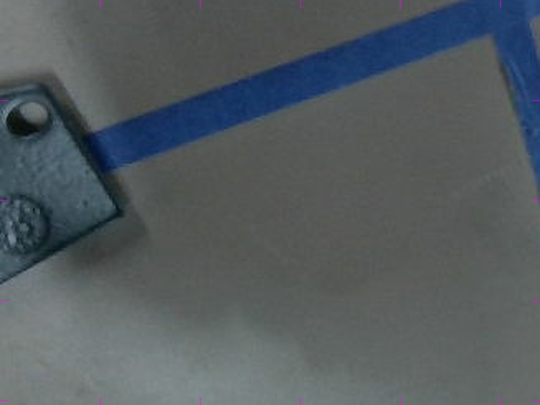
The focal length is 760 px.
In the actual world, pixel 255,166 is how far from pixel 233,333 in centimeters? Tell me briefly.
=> The straight-line distance between pixel 255,166 and pixel 233,333 is 4.3 cm.
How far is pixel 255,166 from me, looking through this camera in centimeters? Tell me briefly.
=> From where the picture was taken, pixel 255,166 is about 18.6 cm away.
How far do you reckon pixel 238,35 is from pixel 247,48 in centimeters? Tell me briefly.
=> Going straight from pixel 238,35 to pixel 247,48 covers 0.4 cm.
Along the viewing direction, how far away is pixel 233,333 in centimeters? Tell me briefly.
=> Seen from the camera, pixel 233,333 lies at a depth of 19.5 cm.
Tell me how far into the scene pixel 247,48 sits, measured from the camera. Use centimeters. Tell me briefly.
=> The depth of pixel 247,48 is 17.9 cm.
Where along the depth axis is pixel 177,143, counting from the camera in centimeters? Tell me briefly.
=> The z-distance from the camera to pixel 177,143 is 18.3 cm.
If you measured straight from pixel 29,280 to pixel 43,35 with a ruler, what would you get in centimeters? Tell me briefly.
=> Going straight from pixel 29,280 to pixel 43,35 covers 5.7 cm.
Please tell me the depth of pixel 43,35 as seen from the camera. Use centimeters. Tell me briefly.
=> In this image, the depth of pixel 43,35 is roughly 17.6 cm.
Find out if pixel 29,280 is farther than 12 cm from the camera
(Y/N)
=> Y
